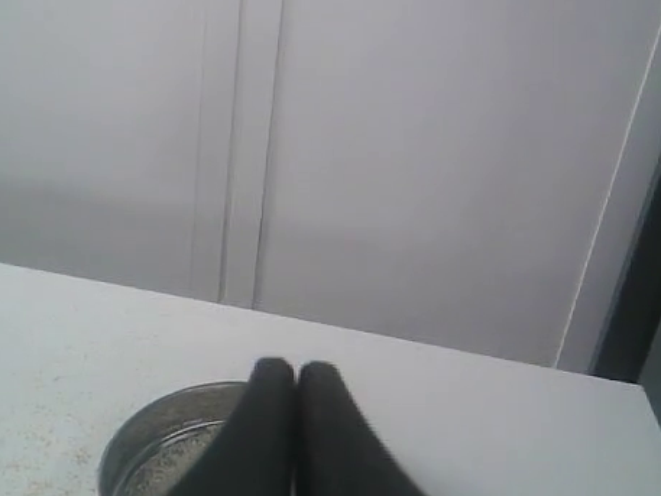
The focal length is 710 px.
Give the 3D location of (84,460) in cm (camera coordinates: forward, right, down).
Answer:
(58.8, -20.3, 17.5)

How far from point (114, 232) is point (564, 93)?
75.2 cm

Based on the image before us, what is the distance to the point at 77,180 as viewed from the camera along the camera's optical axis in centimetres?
119.1

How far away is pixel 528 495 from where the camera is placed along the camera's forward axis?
612 mm

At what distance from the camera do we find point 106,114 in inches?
44.49

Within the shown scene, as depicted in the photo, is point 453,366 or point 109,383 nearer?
point 109,383

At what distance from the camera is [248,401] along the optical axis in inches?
3.94

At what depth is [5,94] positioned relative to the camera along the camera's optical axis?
1.155 m

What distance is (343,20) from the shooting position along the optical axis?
100.4 centimetres

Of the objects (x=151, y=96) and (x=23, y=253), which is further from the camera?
(x=23, y=253)

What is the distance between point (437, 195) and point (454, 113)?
12.8 centimetres

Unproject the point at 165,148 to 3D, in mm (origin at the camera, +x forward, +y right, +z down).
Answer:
(1133, -266, -161)

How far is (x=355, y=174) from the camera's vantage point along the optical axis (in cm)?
109.0

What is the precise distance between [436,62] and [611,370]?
54.6cm

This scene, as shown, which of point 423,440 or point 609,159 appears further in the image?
point 609,159

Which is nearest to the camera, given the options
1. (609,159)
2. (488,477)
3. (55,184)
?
(488,477)

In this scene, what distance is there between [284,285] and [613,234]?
51.3 centimetres

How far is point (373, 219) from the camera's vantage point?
3.657ft

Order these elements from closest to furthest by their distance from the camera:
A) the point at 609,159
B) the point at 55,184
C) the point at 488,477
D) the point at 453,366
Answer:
the point at 488,477, the point at 453,366, the point at 609,159, the point at 55,184

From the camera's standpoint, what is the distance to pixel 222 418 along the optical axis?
24.82 inches

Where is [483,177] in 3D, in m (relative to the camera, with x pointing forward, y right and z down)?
(1.055, 0.224, -0.104)

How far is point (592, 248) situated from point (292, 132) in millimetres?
474

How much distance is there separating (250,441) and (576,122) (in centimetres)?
99.9
